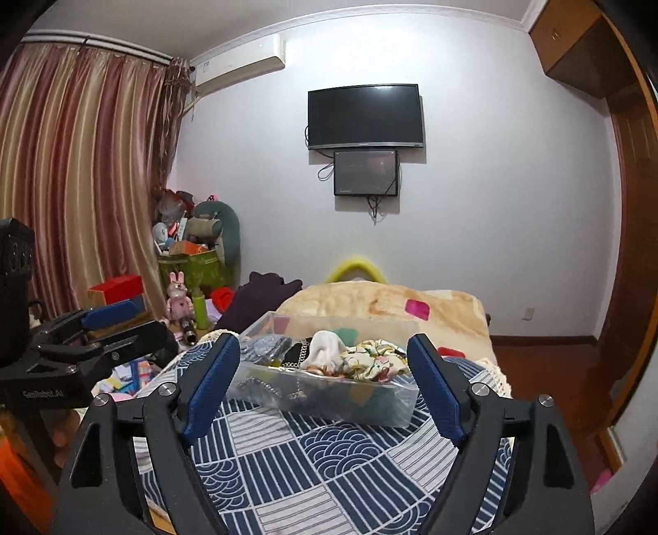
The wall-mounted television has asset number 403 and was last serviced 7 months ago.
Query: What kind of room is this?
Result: a bedroom
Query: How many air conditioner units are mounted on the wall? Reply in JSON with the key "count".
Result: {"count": 1}
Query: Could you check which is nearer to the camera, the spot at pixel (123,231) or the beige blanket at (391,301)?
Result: The beige blanket at (391,301).
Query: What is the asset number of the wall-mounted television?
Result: 403
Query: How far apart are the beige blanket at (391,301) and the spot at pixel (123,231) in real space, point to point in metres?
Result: Approximately 1.80 m.
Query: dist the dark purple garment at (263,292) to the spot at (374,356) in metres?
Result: Approximately 0.74 m.
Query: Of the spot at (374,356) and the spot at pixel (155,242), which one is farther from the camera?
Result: The spot at pixel (155,242).
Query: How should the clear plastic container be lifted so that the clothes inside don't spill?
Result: Keep it level, gripping opposite sides
